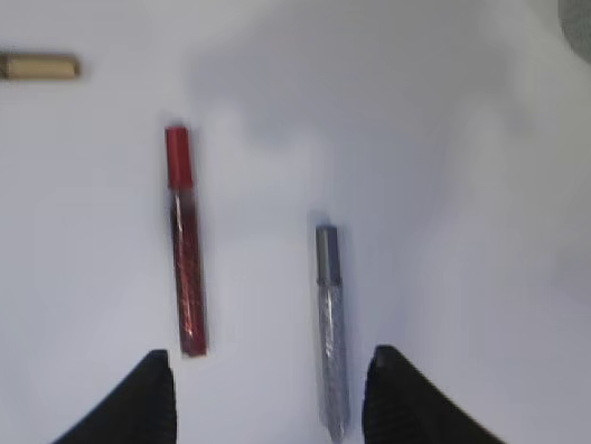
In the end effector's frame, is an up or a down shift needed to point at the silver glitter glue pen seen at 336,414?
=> down
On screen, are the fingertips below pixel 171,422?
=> no
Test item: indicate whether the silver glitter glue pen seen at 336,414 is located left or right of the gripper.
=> right
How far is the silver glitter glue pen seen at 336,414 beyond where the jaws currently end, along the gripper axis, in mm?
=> approximately 147 mm
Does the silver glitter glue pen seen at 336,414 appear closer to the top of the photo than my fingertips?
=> no
